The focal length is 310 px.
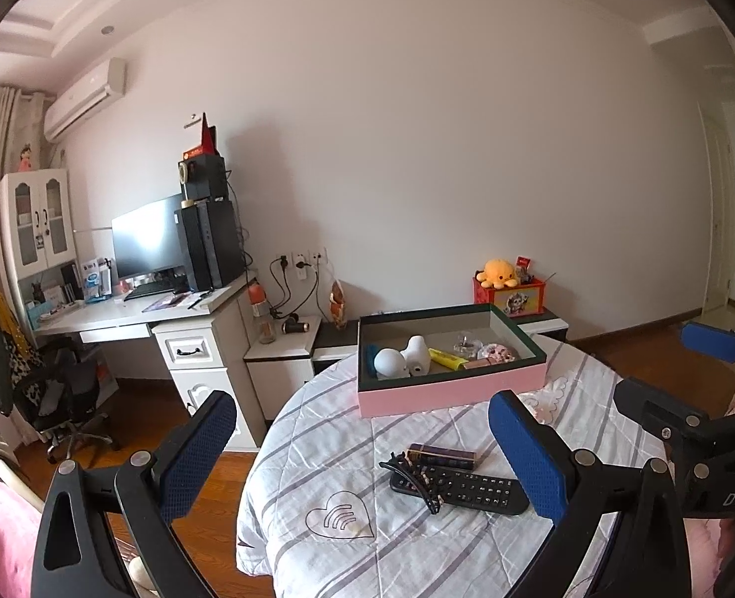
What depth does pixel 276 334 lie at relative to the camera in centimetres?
134.9

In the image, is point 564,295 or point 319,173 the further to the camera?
point 564,295

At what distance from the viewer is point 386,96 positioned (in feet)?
4.032

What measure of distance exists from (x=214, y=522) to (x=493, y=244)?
175.7 centimetres

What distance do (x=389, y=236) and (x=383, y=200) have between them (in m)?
0.174

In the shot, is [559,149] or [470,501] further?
[559,149]

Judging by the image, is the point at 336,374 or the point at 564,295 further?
the point at 564,295

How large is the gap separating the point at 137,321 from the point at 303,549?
3.756ft

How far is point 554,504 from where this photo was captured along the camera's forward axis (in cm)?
5.4

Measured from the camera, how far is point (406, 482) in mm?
273

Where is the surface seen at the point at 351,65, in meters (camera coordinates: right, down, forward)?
(-0.067, -1.140, 1.176)

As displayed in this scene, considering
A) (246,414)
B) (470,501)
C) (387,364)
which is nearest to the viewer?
(470,501)

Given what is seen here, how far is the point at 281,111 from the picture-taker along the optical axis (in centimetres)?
123.8

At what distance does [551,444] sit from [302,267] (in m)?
1.444

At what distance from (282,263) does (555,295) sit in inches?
59.43

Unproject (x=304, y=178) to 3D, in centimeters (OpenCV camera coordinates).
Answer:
(-29.1, -56.6, 133.8)

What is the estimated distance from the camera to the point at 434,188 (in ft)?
4.472

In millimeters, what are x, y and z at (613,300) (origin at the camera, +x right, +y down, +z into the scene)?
(1637, 2, 1550)

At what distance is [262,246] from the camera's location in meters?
1.427

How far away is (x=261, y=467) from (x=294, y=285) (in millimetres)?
1212

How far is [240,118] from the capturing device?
1.237 meters

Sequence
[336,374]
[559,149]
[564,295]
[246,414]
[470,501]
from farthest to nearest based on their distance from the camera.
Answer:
[564,295] → [559,149] → [246,414] → [336,374] → [470,501]

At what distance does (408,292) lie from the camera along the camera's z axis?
1512 millimetres
